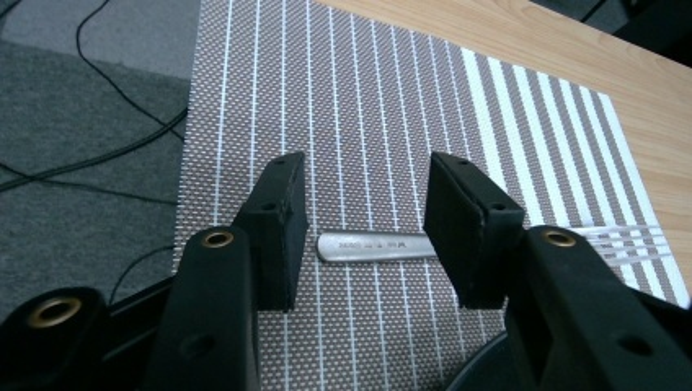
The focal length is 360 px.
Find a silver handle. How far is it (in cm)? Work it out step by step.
Pixel: (345, 246)
Edge pixels: (376, 232), (376, 261)
Span in pixels = 261 - 232 = 29 px
Real span: about 1.2 cm
Depth = focal length * real span / span in pixels = 360 * 1.2 / 29 = 14.9 cm
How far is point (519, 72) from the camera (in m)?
0.243
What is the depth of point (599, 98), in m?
0.275
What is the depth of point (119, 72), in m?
0.799
